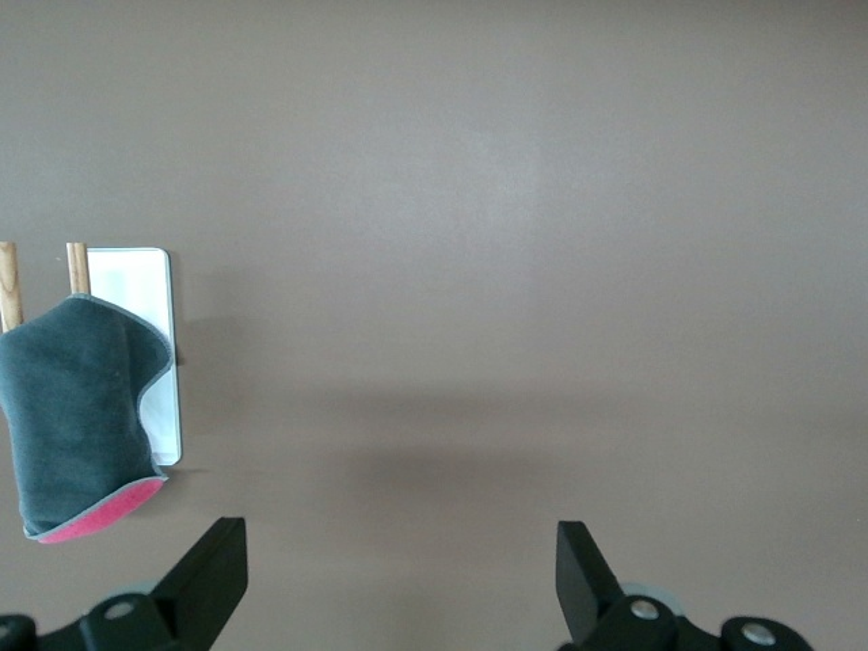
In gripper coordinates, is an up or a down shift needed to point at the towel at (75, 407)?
Down
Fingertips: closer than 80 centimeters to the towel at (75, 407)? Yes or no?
Yes
